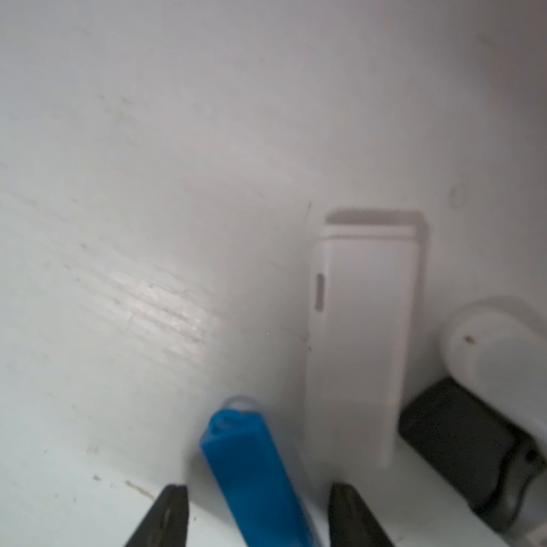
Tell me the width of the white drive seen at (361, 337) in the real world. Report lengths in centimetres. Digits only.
2.1
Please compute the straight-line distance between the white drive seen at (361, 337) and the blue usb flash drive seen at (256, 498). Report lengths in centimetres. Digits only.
4.5
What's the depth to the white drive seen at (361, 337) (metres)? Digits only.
0.078
